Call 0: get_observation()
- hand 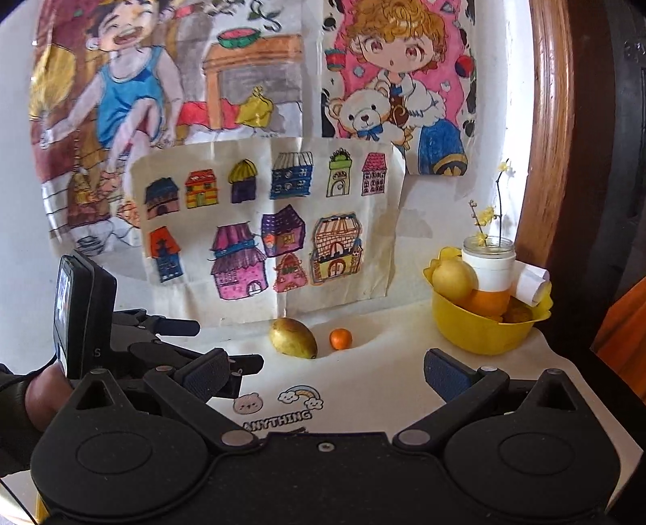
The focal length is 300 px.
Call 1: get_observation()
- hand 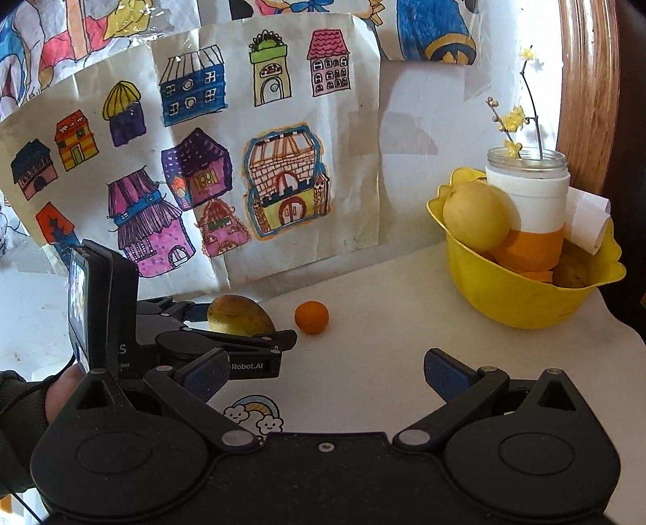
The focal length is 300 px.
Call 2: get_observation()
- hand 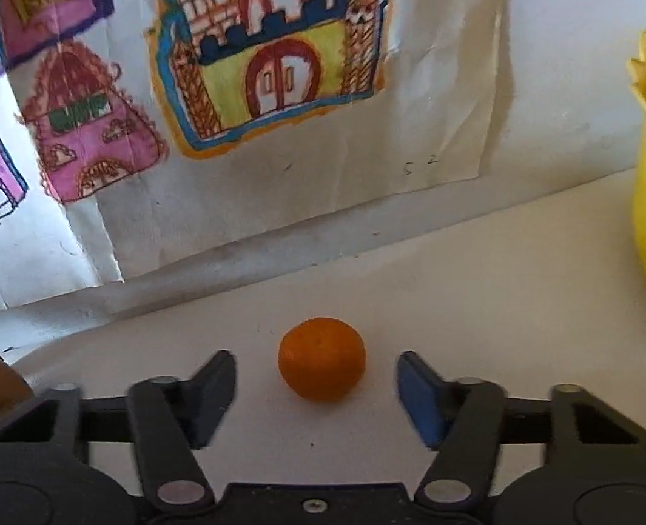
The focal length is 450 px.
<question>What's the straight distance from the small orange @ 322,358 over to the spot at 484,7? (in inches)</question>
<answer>~5.9 inches</answer>
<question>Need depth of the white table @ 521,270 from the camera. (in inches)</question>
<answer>~8.1 inches</answer>
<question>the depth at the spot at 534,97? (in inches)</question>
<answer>~7.6 inches</answer>
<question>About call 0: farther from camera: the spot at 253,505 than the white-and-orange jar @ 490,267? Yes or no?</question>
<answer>No</answer>
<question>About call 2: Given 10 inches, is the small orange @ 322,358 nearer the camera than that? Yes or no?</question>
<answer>Yes</answer>
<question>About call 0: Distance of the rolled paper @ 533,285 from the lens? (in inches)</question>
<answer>~14.5 inches</answer>
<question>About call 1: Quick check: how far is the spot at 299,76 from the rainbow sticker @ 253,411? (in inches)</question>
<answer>~11.4 inches</answer>
